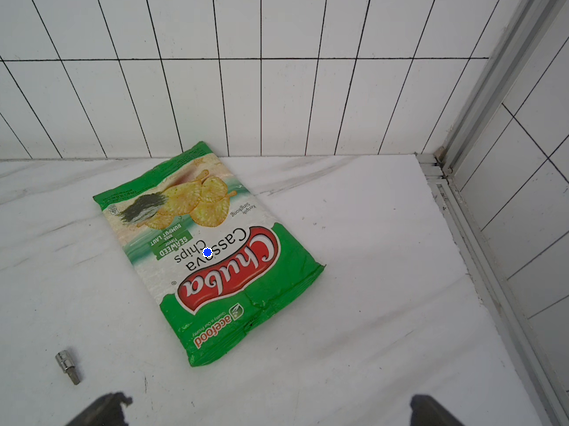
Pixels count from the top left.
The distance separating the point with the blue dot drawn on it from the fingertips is twenty-nine centimetres.
